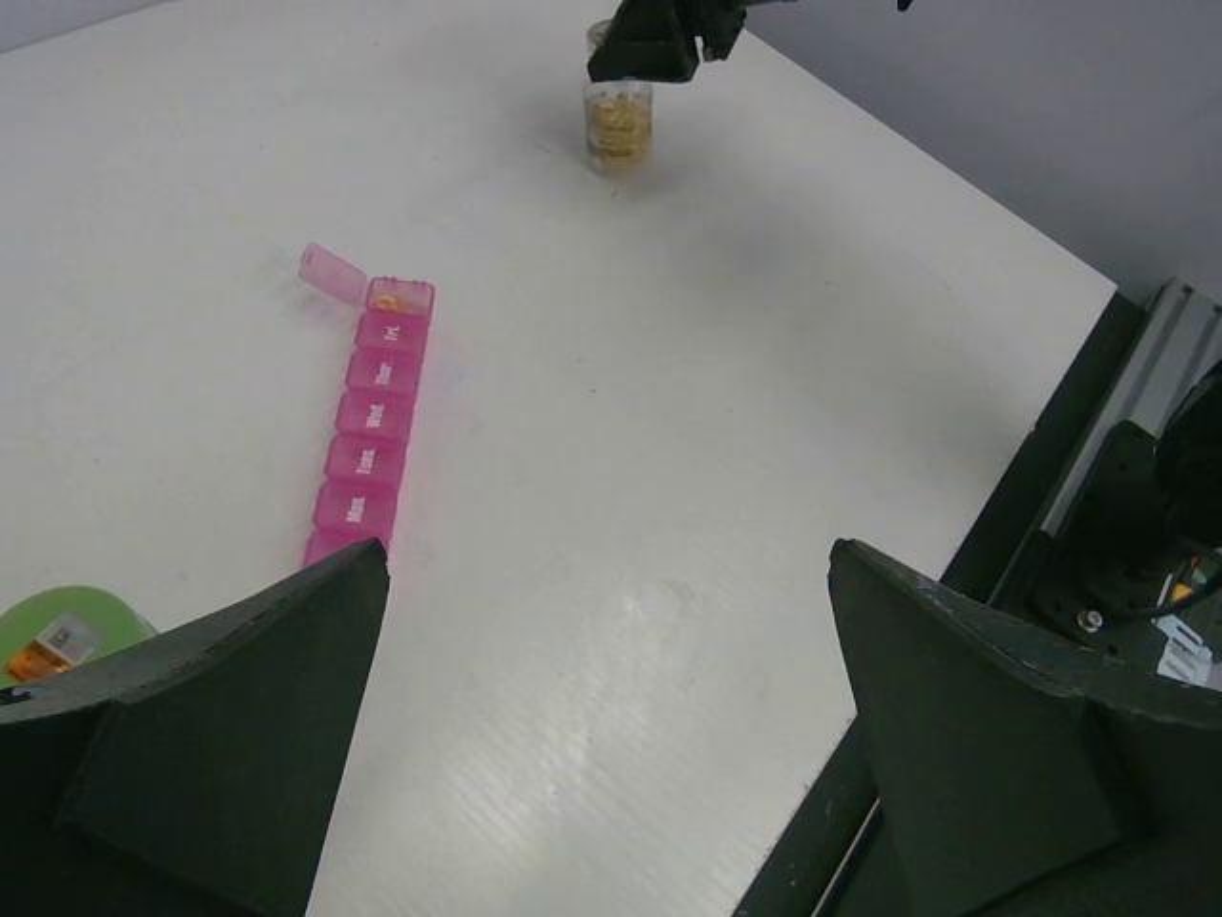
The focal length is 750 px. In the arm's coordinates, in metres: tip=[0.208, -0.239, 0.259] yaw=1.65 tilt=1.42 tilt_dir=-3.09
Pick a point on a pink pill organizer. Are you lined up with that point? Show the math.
Pink pill organizer: at (367, 457)
Going straight down, the gripper lands at: (506, 762)
Gap right in the image ~ -0.087 m
Gap up in the image ~ 0.144 m
Image right, in the arm's axes = (cos(yaw), sin(yaw)) = (cos(1.65), sin(1.65)) = (-0.079, 0.997)
Image up, in the arm's axes = (-sin(yaw), cos(yaw)) = (-0.997, -0.079)
Move = gap right * image right + gap up * image up = -0.087 * (-0.079, 0.997) + 0.144 * (-0.997, -0.079) = (-0.137, -0.098) m
Goal = tip + move = (0.208, -0.239) + (-0.137, -0.098) = (0.071, -0.337) m
Distance to move = sqrt((-0.137)**2 + (-0.098)**2) = 0.168 m
Lined up (within 0.02 m)? 0.168 >= 0.02, so no
